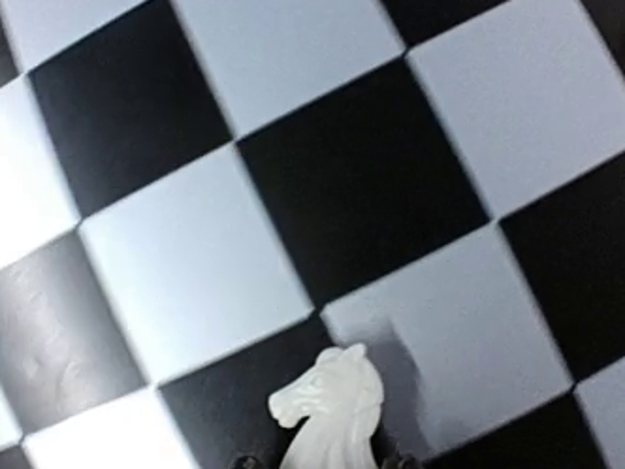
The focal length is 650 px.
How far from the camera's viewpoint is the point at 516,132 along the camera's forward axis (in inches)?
3.99

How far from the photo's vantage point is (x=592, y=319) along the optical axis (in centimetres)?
10.0

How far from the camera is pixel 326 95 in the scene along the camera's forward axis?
0.105 m

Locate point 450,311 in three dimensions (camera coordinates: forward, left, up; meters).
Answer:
(0.103, -0.022, -0.013)

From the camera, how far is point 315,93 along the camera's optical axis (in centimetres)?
10.5

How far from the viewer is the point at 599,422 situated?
100 mm

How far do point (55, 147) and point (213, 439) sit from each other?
59mm

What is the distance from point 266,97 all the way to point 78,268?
0.149 feet

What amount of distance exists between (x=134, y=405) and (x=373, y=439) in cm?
4.2

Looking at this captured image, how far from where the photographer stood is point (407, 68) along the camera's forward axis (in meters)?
0.103

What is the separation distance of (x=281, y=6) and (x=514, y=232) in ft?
0.180

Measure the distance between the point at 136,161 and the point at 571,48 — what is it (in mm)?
78

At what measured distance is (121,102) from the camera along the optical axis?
0.360 ft

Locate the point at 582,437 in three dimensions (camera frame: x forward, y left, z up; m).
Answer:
(0.101, -0.046, -0.036)

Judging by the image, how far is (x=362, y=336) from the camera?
10.5cm

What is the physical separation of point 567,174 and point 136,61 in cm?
7.7

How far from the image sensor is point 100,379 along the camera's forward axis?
11.1 centimetres

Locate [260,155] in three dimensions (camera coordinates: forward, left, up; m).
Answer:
(0.107, 0.009, 0.013)
